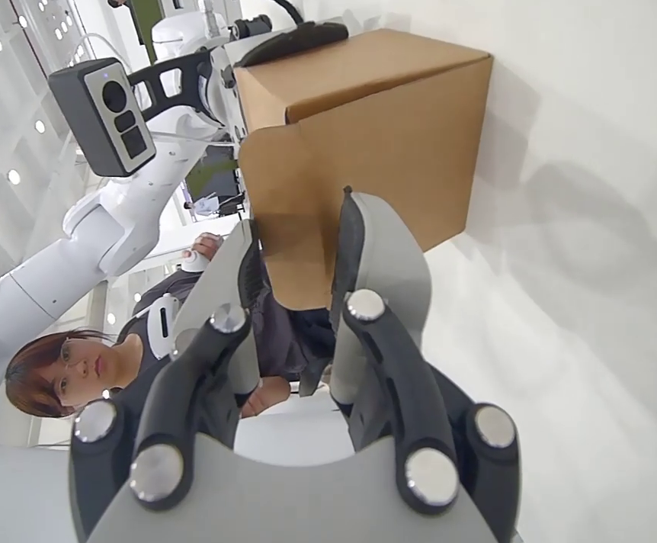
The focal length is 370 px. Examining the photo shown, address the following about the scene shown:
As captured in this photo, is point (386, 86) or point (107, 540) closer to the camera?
point (107, 540)

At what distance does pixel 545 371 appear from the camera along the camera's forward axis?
0.512 ft

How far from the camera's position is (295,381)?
95.5 cm

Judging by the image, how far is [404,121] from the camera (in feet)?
0.398

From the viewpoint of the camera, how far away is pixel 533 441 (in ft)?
0.601

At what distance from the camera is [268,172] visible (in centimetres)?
11.5

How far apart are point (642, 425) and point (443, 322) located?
0.122 m

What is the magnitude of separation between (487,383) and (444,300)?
0.050 m

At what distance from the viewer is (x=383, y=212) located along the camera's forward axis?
104 millimetres

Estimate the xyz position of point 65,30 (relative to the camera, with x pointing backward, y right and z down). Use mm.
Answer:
(-5284, -4509, -4064)

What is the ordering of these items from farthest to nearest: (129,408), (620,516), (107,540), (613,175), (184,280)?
(184,280), (620,516), (613,175), (129,408), (107,540)

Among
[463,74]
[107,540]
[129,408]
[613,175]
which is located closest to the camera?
[107,540]

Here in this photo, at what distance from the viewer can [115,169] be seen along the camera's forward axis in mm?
210

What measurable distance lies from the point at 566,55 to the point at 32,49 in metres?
8.092

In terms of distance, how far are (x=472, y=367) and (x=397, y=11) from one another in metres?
0.194

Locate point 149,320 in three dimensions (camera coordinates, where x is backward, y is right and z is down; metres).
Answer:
(-0.835, -0.418, 0.113)

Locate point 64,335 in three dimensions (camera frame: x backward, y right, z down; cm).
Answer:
(-80.3, -60.4, 14.9)

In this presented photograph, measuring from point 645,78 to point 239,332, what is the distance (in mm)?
112

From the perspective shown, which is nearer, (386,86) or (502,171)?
(386,86)

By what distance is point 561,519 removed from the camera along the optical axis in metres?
0.182

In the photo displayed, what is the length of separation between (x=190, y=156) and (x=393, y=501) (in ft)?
1.301

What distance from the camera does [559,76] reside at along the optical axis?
9.9cm
